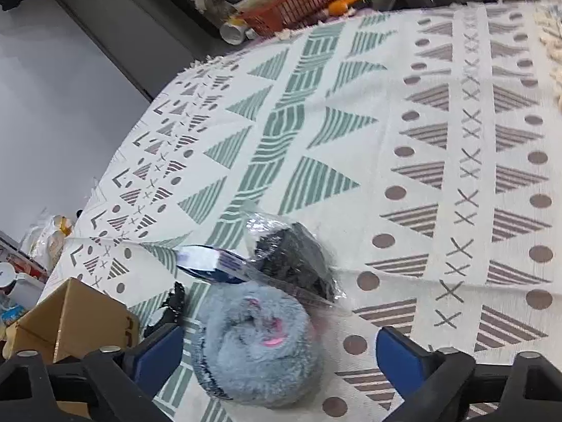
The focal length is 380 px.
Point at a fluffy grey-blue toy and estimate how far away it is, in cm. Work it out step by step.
Position in the image: (256, 352)
Opposite edges: (244, 403), (273, 287)
Size in pixels = sqrt((273 - 244)^2 + (403 - 287)^2) = 120 px
Physical size ≈ 7.7 cm
Depth = focal length * physical size / size in pixels = 380 * 7.7 / 120 = 24.4 cm
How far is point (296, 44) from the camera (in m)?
0.530
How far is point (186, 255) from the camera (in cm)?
28.3
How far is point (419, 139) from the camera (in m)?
0.319
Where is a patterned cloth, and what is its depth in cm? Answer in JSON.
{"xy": [412, 136], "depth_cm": 32.3}
